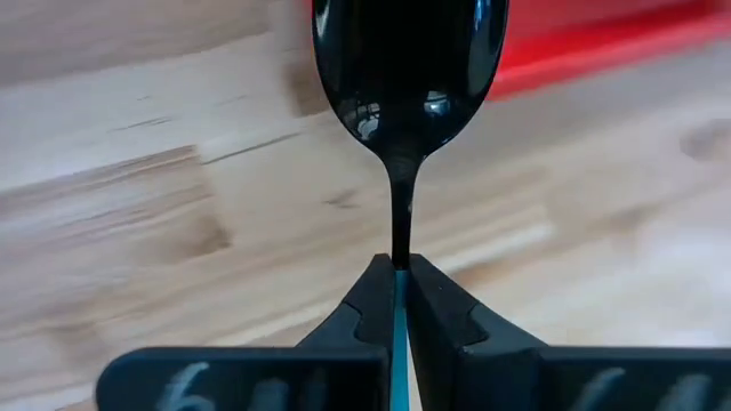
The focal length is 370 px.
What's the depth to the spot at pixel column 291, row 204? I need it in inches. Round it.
The spot at pixel column 291, row 204 has a depth from the camera of 6 inches.
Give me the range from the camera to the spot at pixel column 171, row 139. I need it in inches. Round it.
The camera sees the spot at pixel column 171, row 139 at a depth of 5 inches.
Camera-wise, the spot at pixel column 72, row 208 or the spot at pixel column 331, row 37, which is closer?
Checking the spot at pixel column 72, row 208 against the spot at pixel column 331, row 37, the one with less depth is the spot at pixel column 331, row 37.
